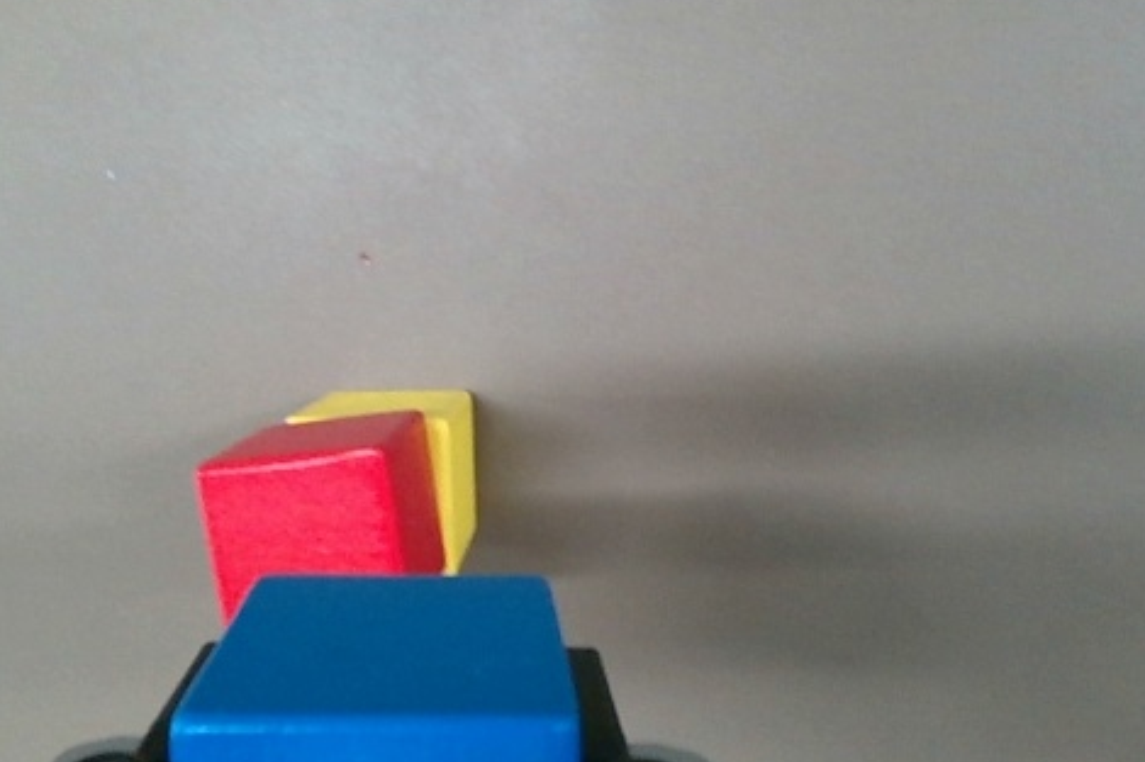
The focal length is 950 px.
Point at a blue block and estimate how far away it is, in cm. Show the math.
Pixel: (378, 736)
Opposite edges: (171, 757), (578, 757)
Size in pixels = 578 - 171 = 407 px
True size: about 4.8 cm
Depth = focal length * true size / size in pixels = 950 * 4.8 / 407 = 11.2 cm
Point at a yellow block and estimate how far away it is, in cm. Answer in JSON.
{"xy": [449, 407], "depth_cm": 30.2}
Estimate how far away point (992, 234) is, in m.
0.287
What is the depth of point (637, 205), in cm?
30.2
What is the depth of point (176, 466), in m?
0.339
